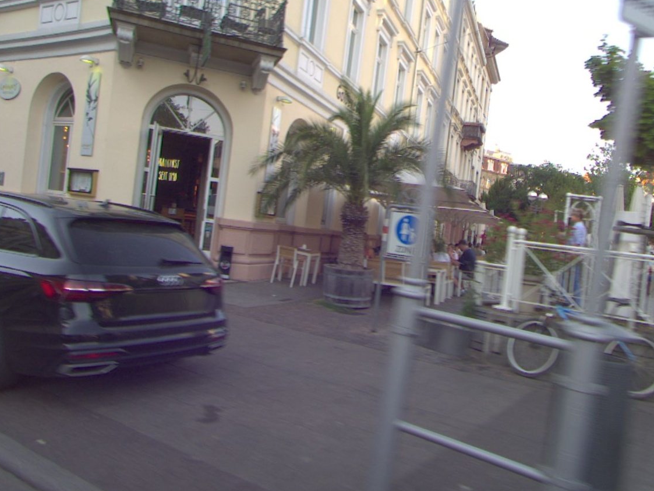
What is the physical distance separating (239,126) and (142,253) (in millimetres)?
8081

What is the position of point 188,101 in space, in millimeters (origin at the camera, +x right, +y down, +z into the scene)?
(-3032, -3074, 12933)

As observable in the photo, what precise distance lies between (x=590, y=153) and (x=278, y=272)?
6582 centimetres

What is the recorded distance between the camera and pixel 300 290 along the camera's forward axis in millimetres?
12615

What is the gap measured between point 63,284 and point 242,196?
8403mm

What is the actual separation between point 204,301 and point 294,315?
170 inches

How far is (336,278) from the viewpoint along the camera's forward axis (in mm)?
10801

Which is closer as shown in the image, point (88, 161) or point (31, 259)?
point (31, 259)

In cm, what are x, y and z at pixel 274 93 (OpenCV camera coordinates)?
(-115, -321, 1265)

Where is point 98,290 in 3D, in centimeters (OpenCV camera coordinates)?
(-155, 29, 407)

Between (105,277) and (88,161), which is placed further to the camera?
(88,161)

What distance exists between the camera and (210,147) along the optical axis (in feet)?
40.9

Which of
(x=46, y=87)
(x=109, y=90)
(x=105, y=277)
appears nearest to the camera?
(x=105, y=277)

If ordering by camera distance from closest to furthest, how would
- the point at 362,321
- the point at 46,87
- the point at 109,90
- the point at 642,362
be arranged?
the point at 642,362 → the point at 362,321 → the point at 109,90 → the point at 46,87

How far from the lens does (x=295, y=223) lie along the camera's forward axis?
50.1 ft

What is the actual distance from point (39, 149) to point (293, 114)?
5760 mm

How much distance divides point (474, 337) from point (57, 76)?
1052 centimetres

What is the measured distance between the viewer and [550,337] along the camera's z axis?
6.33 meters

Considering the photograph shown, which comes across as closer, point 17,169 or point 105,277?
point 105,277

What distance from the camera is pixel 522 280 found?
22.0 feet

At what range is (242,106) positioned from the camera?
12.2m

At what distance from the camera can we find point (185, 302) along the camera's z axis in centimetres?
461

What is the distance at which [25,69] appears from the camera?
43.8 ft
